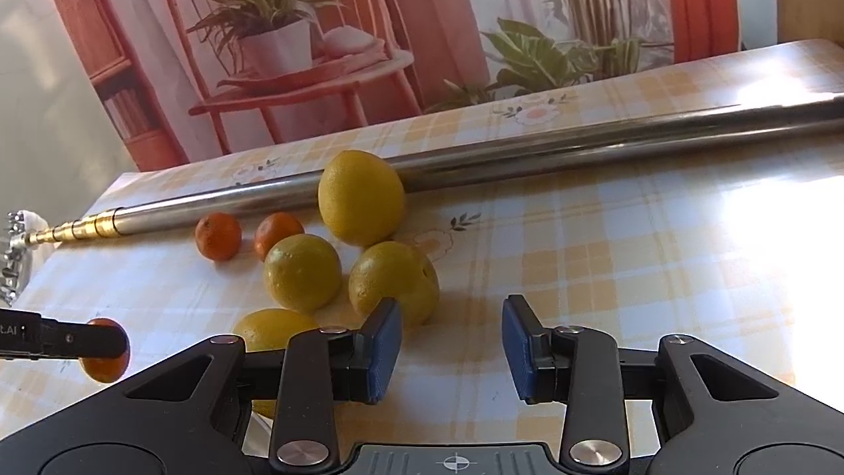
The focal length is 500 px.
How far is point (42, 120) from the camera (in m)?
0.974
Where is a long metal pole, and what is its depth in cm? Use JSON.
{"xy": [700, 129], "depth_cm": 29.3}
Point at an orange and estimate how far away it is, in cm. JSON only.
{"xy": [215, 231], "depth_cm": 34.5}
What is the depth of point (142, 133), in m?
0.912
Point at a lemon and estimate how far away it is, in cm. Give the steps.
Location: (360, 192)
Edge pixels: (317, 198), (404, 198)
Size in the image = 404 - 317 = 87 px
Physical size ≈ 5.5 cm
Depth = focal length × physical size / size in the image = 500 × 5.5 / 87 = 31.6 cm
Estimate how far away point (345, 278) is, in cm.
30.3
